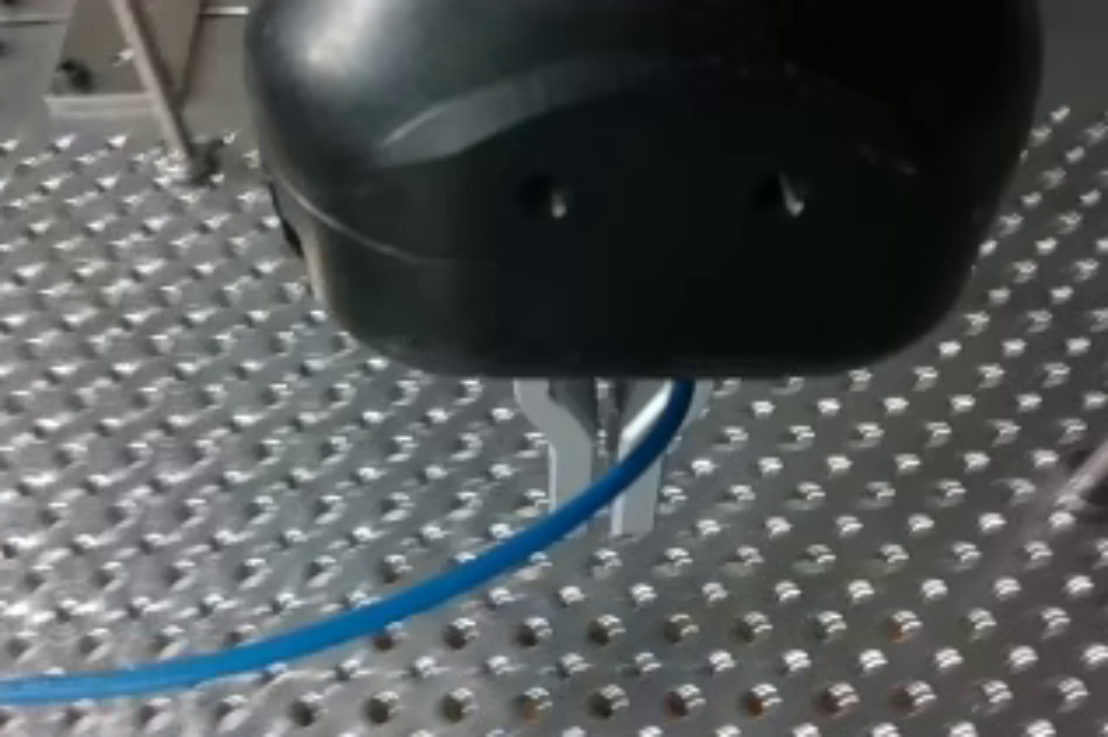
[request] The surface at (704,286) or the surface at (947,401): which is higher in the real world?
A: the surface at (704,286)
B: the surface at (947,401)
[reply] A
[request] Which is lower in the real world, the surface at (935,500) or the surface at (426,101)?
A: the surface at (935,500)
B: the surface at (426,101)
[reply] A
